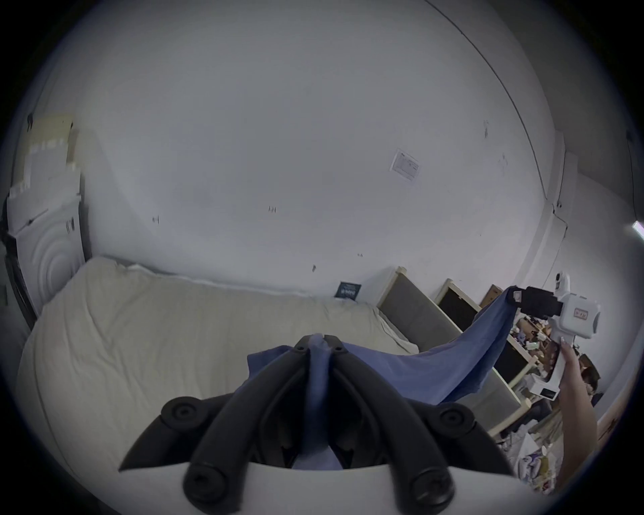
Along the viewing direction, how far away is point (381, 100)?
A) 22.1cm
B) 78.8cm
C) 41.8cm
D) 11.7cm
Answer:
B) 78.8cm
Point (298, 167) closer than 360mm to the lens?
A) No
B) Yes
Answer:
A) No
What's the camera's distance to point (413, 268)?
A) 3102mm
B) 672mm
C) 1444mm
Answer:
C) 1444mm
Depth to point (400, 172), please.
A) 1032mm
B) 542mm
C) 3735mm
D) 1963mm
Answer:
A) 1032mm
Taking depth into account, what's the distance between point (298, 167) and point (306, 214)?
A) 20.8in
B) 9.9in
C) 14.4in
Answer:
B) 9.9in
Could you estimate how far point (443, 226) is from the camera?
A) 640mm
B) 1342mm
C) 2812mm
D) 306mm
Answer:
B) 1342mm
